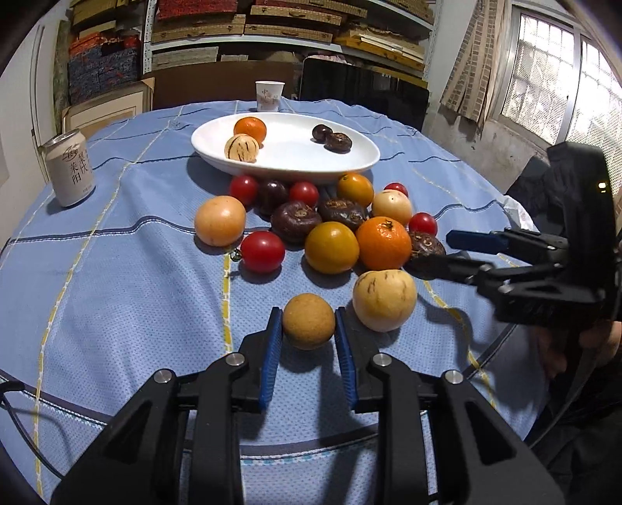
The spot at (318, 358) is how far from the camera, in metres? Answer: 0.126 meters.
Which lies at a shorter distance from the camera: the spot at (334, 259) or the spot at (428, 124)? Answer: The spot at (334, 259).
How far off is the spot at (121, 188) from whoever took this picture, in metres? Answer: 0.215 meters.
What's the z-distance of the spot at (359, 388) from the camera, in metres? Answer: 0.065 meters.
What's the range from the camera to the spot at (284, 366), in metres? Answer: 0.120 meters.
how far is the spot at (334, 259) from the spot at (359, 388) in real life
In metres, please. Answer: 0.099 meters.
Are the camera and the spot at (169, 302) separated by more than 0.1 meters? Answer: Yes.
In the actual world, the spot at (428, 124) is how far from the spot at (169, 302), in metres? Answer: 2.028 meters.
